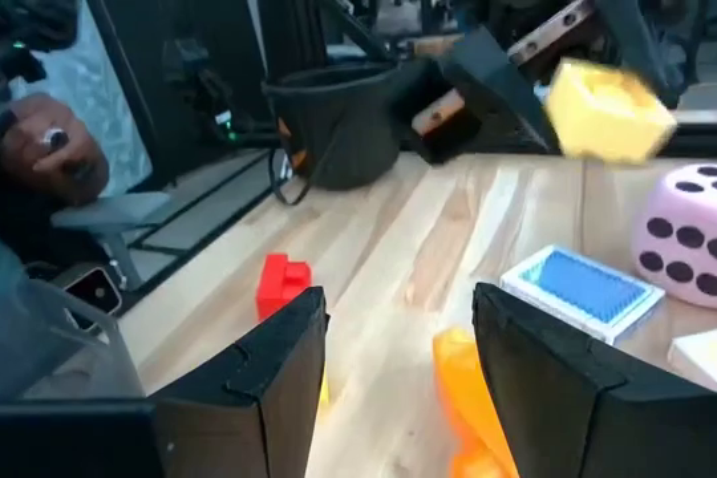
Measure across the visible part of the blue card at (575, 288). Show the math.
Physical size ≈ 9.3 cm
Edge pixels: (519, 262), (642, 319)
Size in the image = sqrt((642 - 519)^2 + (319 - 262)^2) = 136 px
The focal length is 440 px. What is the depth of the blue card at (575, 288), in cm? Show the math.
Distance = focal length * physical size / size in the image = 440 * 9.3 / 136 = 30.1 cm
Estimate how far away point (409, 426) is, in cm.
25.9
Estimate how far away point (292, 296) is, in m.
0.34
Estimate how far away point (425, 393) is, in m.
0.28
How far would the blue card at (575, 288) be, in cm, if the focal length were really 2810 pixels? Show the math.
Distance = focal length * physical size / size in the image = 2810 * 9.3 / 136 = 192.2 cm
